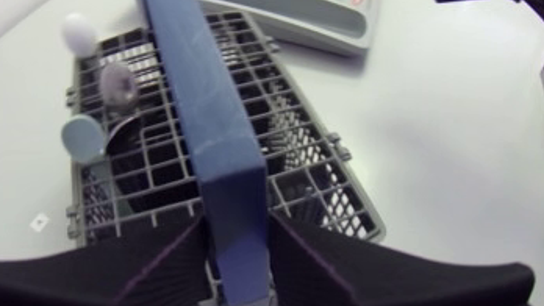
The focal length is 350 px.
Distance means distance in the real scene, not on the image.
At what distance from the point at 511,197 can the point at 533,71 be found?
0.925 ft

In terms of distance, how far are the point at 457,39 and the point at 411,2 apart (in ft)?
0.381

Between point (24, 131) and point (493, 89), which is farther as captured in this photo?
point (493, 89)

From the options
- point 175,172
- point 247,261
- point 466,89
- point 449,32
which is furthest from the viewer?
point 449,32

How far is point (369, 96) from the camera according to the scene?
39.5 cm

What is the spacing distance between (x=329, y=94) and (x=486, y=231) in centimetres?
22.8

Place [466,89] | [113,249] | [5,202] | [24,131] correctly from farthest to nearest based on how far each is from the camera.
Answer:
[466,89]
[24,131]
[5,202]
[113,249]

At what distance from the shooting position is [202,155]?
0.093 metres

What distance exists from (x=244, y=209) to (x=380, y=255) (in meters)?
0.045

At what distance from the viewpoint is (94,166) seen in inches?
7.29

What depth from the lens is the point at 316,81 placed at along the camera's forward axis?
1.329 feet

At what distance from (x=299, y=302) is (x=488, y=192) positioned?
0.326m

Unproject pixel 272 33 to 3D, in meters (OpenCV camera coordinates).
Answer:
(0.003, -0.154, 0.438)

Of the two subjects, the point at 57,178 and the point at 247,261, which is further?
the point at 57,178

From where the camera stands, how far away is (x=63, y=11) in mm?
507

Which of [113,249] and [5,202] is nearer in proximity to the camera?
[113,249]

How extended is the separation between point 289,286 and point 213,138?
4.5cm

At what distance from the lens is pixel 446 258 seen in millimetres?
279

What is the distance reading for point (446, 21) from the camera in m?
0.515

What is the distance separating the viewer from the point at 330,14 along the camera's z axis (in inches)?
18.16

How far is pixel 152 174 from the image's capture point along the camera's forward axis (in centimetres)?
18.6

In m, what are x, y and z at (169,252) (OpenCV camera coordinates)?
(-0.021, 0.021, 0.070)

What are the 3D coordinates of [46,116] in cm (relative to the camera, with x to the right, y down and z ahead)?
(-26.8, -4.0, 35.9)
